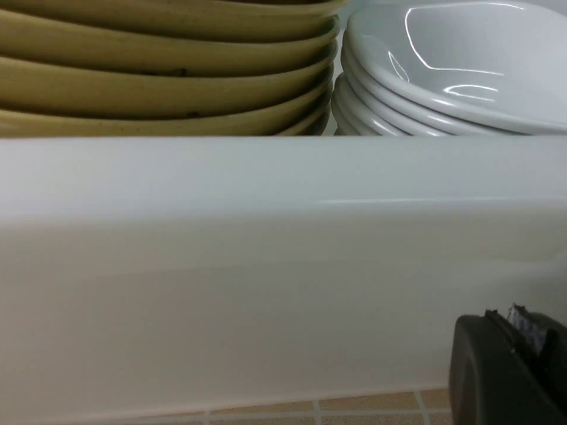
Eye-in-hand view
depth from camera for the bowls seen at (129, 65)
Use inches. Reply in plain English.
The bowls seen at (129, 65) sits about 7.1 inches away.
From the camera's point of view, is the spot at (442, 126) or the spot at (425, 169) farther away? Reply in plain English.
The spot at (442, 126), it's more distant.
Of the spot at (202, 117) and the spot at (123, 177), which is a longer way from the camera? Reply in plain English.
That would be the spot at (202, 117).
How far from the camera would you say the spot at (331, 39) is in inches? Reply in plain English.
8.9 inches from the camera.
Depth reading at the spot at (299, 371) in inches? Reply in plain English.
Estimated at 7.2 inches.
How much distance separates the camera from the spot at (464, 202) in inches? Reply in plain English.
Its depth is about 5.0 inches.
